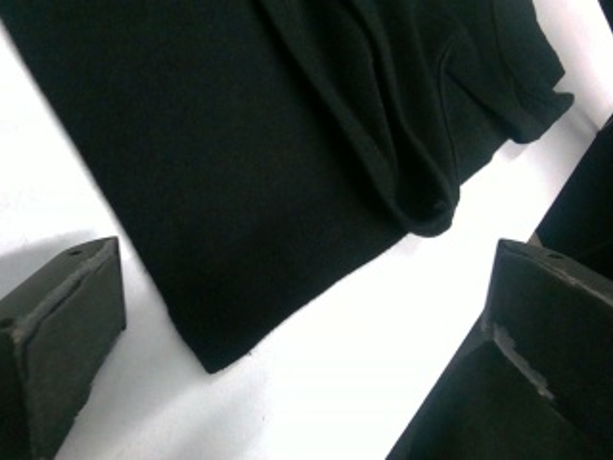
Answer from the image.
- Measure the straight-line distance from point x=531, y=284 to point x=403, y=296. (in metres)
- roughly 0.085 metres
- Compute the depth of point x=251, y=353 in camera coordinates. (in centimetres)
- roughly 11.8 centimetres
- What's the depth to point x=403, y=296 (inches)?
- roughly 6.7 inches
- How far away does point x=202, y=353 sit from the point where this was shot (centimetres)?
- roughly 10.8 centimetres
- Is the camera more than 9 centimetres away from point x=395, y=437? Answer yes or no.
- yes
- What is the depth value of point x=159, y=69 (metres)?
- roughly 0.118 metres
